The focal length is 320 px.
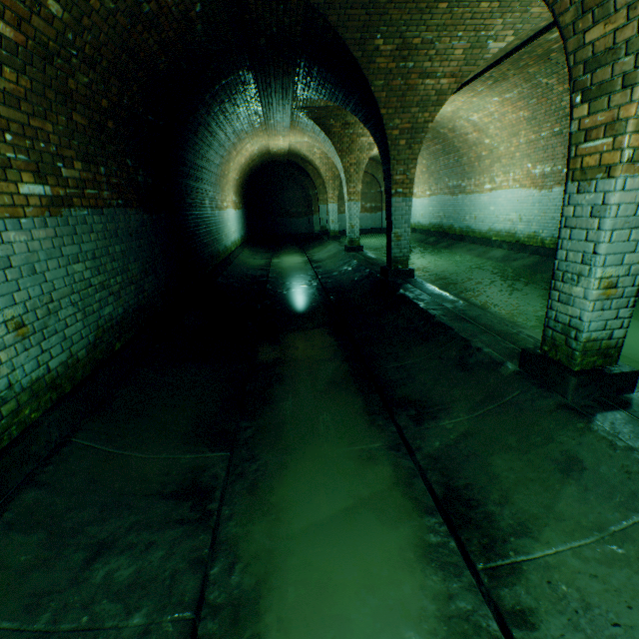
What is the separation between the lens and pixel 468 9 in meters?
4.67

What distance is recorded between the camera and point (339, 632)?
1764mm

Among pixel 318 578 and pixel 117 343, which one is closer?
pixel 318 578

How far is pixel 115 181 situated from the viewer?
416 cm

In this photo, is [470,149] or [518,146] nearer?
[518,146]

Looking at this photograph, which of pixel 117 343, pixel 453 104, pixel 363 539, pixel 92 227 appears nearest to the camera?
pixel 363 539

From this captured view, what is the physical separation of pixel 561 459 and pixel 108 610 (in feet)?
10.3

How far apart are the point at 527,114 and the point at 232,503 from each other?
11.1 metres

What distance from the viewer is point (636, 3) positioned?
1966 mm

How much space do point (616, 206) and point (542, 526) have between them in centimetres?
232

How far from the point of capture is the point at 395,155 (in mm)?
6617

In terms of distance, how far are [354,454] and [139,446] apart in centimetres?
199

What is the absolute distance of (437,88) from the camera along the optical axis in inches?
231

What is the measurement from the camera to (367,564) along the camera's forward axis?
209cm

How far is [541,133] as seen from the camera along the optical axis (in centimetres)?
859

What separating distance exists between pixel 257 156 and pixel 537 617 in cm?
1687

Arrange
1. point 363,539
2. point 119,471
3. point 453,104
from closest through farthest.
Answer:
point 363,539, point 119,471, point 453,104

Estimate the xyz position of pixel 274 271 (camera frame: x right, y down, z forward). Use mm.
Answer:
(-1735, -1850, 12203)

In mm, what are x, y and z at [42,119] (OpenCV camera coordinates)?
(-2493, -1801, 2875)

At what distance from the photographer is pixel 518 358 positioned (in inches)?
140

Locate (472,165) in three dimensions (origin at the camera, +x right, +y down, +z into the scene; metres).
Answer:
(5.76, -5.80, 12.01)

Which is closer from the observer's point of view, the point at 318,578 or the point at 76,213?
the point at 318,578

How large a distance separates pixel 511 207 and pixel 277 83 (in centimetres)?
812
